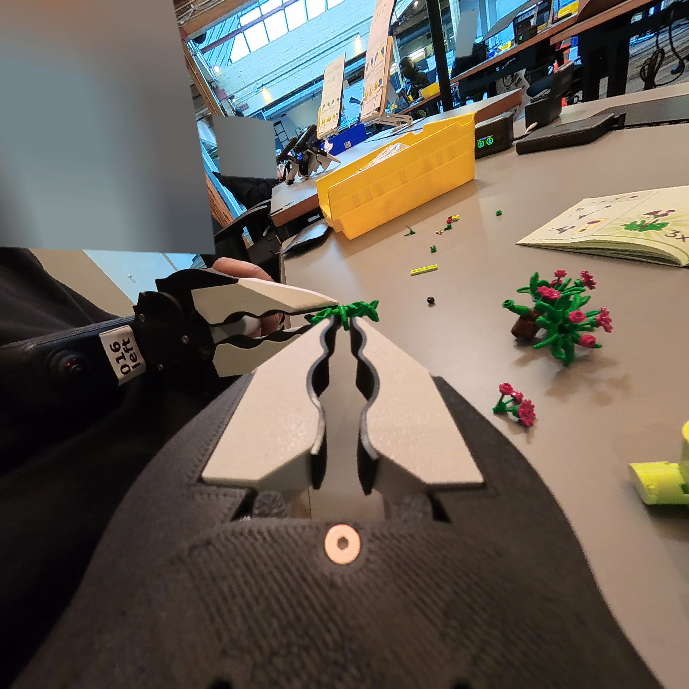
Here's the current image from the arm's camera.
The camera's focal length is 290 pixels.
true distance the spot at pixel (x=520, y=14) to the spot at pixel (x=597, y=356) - 338 centimetres
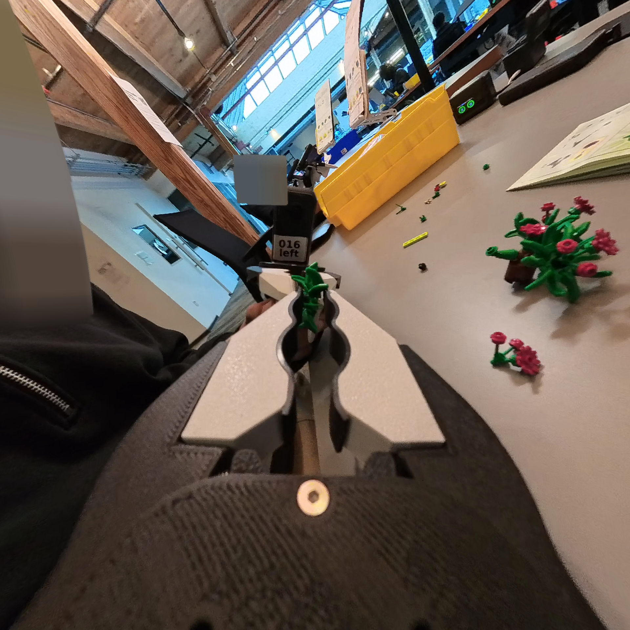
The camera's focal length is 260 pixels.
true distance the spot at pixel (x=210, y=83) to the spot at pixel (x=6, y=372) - 665 centimetres
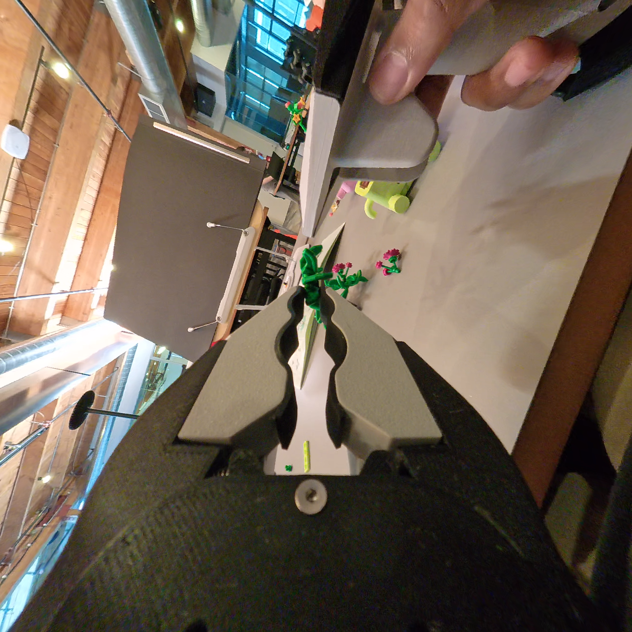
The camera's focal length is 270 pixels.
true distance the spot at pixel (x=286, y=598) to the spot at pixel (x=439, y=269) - 19 centimetres
